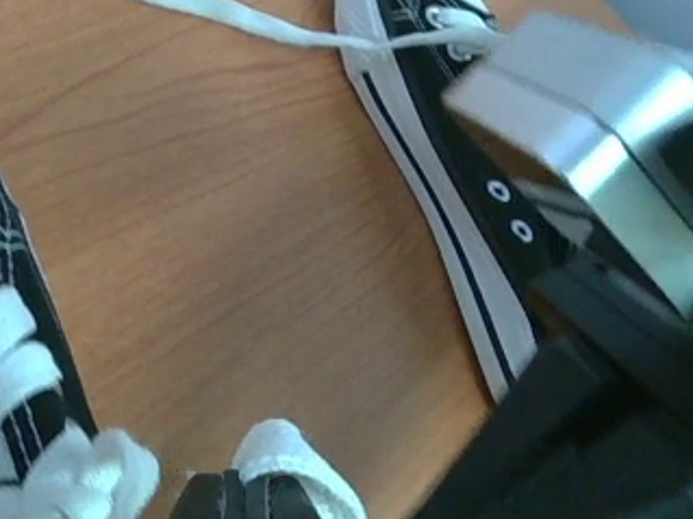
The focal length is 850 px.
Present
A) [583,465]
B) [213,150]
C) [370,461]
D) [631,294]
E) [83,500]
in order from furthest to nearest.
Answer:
[213,150]
[370,461]
[631,294]
[583,465]
[83,500]

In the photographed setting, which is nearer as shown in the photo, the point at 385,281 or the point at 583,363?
the point at 583,363

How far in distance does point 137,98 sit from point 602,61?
0.608 ft

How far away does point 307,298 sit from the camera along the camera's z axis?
0.28 meters

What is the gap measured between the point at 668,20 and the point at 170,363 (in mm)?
559

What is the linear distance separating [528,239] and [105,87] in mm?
161

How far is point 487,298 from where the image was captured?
31.8 cm

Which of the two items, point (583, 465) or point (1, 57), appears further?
point (1, 57)

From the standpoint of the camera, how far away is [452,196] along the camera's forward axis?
332mm

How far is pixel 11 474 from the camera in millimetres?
142

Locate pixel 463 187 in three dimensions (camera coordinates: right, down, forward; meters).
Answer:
(0.043, -0.027, 0.327)

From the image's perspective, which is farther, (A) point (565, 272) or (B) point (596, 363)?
(A) point (565, 272)

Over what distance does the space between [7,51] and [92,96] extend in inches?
1.17

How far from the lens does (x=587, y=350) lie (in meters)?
0.17

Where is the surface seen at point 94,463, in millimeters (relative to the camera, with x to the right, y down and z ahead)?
(-42, 34, 140)

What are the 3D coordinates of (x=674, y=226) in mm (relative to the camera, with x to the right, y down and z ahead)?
(46, -5, 127)

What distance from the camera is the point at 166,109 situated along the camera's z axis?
28.5 cm

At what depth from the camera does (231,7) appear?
324mm

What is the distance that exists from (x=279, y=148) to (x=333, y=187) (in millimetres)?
26

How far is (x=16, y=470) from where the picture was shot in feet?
0.47

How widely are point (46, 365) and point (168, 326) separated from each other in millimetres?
90

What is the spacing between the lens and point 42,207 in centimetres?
23.3

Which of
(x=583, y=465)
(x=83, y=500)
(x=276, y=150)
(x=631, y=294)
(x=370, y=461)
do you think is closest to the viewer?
(x=83, y=500)
